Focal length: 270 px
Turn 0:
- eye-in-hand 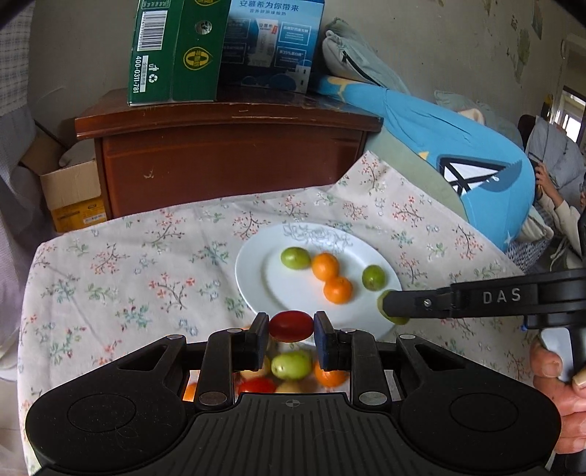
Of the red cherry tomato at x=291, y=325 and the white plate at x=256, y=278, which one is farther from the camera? The white plate.
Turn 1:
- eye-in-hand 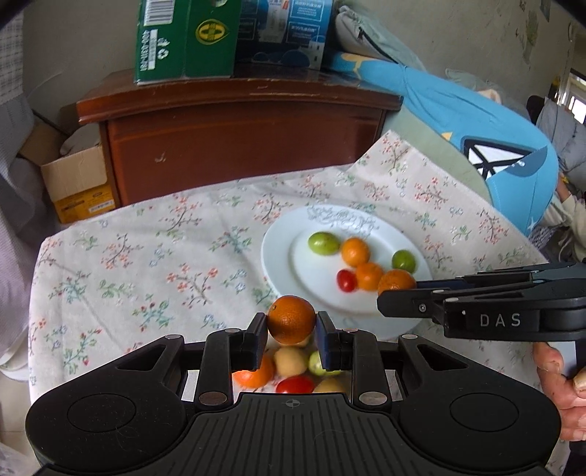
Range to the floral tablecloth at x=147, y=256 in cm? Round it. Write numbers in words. Twenty-eight centimetres.
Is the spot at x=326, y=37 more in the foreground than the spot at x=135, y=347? No.
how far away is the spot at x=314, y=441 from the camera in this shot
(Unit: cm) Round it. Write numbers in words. Five centimetres.
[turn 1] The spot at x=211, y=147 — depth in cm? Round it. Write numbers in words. Thirty-two centimetres.
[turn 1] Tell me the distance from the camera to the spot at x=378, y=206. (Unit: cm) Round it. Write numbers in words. Forty centimetres.
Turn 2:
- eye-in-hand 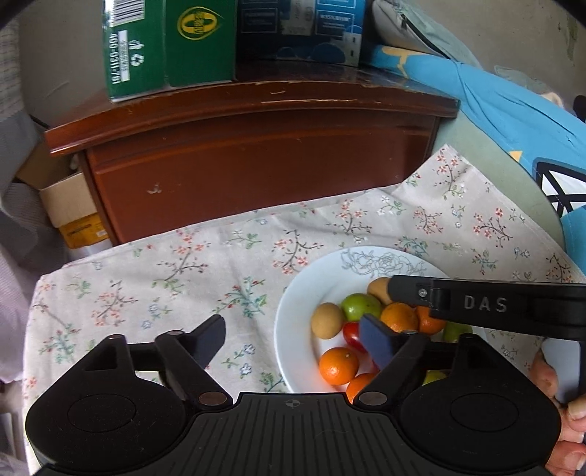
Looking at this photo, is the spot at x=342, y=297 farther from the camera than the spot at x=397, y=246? No.
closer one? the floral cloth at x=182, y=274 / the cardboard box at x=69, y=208 The floral cloth.
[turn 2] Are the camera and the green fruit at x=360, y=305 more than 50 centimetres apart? No.
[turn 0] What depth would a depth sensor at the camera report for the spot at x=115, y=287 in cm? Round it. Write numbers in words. Twenty-six centimetres.
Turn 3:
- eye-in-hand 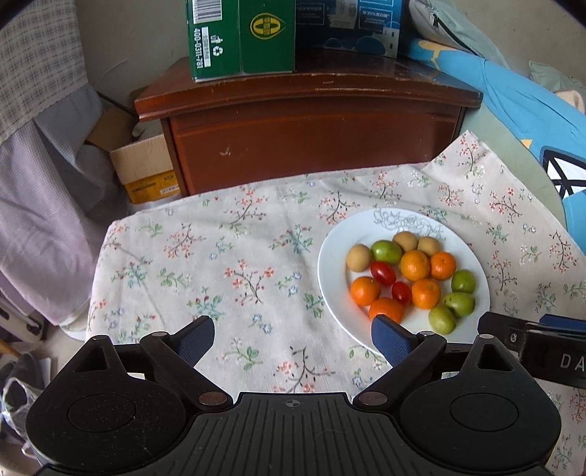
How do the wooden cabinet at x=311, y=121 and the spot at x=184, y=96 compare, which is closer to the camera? The spot at x=184, y=96.
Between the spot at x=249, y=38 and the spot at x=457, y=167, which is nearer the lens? The spot at x=249, y=38.
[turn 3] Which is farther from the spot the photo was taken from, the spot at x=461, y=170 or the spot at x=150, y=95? The spot at x=461, y=170.
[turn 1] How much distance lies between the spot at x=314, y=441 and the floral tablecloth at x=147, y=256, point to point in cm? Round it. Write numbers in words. Twenty-nine centimetres.
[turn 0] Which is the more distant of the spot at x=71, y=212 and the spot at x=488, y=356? The spot at x=71, y=212.
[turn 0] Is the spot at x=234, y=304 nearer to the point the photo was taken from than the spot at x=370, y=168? Yes.
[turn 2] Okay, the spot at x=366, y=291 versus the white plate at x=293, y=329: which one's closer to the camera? The white plate at x=293, y=329.
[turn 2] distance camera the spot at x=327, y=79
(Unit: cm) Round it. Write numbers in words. Twenty-three centimetres.
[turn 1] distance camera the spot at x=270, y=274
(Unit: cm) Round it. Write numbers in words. Twenty-seven centimetres.
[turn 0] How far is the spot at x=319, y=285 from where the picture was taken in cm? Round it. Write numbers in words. Thirty-two centimetres.
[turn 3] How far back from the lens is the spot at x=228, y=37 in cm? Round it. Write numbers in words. Twenty-one centimetres.
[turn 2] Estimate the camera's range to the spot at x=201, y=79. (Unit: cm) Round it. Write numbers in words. Eighteen centimetres.
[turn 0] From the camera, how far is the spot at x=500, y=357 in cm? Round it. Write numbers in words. Twenty-six centimetres.
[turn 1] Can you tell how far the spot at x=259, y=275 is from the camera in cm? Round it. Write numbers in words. Twenty-eight centimetres.
